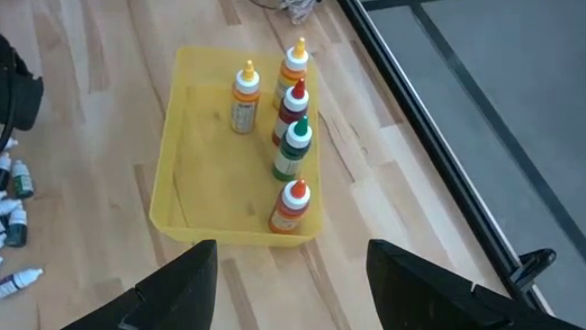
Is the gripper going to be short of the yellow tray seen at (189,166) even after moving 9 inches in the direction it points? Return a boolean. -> true
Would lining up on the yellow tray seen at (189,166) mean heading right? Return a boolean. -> false
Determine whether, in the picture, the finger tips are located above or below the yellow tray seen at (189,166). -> below
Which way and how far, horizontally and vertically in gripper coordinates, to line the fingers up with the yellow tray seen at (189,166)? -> 4.4 inches to the left and 3.0 inches down
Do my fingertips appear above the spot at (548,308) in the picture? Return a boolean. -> true
